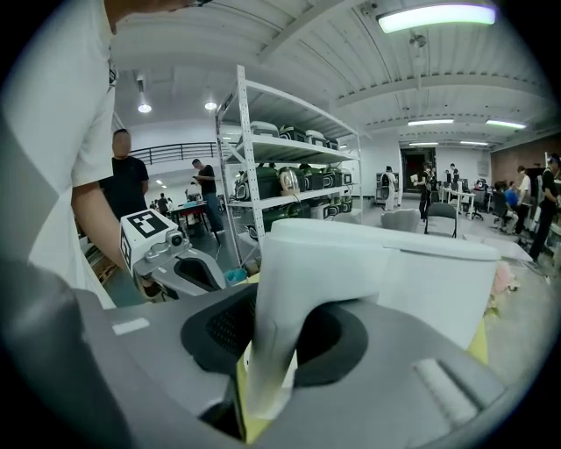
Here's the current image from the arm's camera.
1. Let me know the depth of the point at (300, 112).
113.0 cm
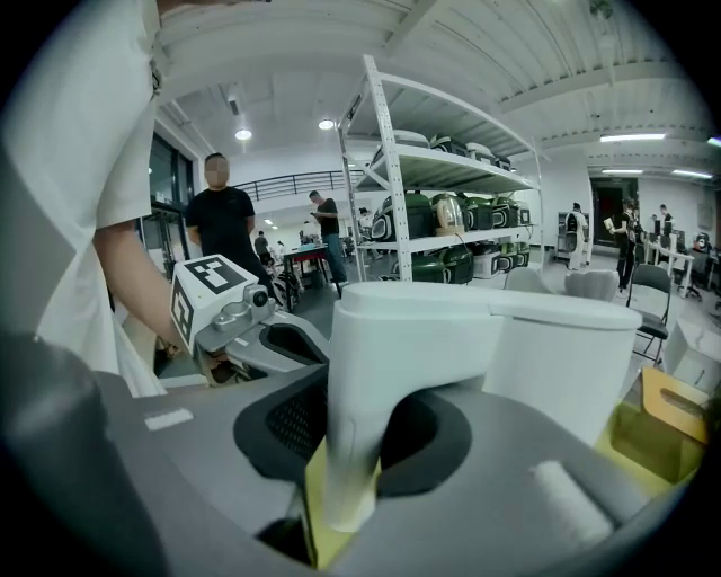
2. Let me know the depth of the point at (349, 131).
96.9 cm
